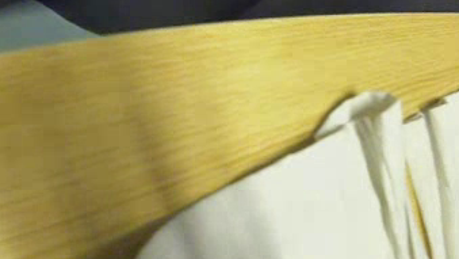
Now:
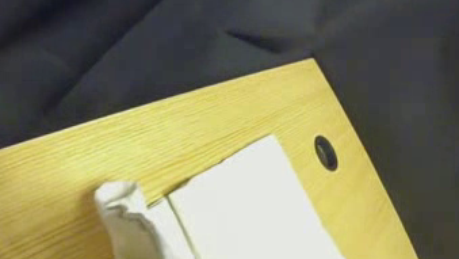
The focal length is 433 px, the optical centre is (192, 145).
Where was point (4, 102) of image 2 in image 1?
[173, 9]
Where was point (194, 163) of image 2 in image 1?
[437, 85]
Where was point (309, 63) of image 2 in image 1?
out of view
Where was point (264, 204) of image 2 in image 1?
out of view
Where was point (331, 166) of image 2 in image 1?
out of view
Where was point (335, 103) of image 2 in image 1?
out of view
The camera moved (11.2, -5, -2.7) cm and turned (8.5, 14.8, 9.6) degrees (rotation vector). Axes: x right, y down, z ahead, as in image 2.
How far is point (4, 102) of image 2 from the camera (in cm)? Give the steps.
In image 1: (173, 9)
Lens distortion: too large to triangulate
Depth by eye ≈ 84.3 cm
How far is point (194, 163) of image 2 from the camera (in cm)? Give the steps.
In image 1: (437, 85)
Lens distortion: too large to triangulate
Depth by eye ≈ 39.0 cm
